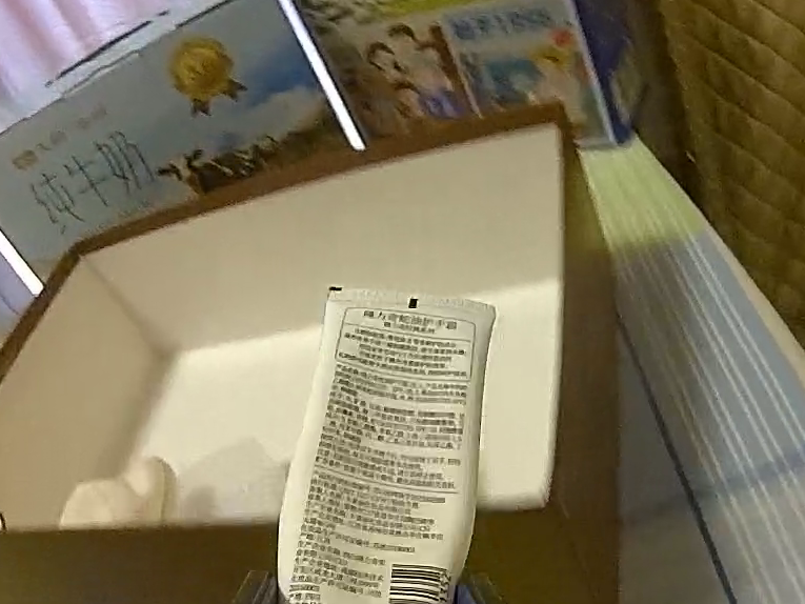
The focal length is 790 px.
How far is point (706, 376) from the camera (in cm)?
37.2
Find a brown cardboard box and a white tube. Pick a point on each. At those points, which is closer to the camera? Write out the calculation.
Brown cardboard box: pixel (167, 338), depth ≈ 57.1 cm
White tube: pixel (378, 509), depth ≈ 15.2 cm
Depths: 15.2 < 57.1
Closer: white tube
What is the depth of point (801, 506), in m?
0.303
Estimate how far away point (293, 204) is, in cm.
45.8
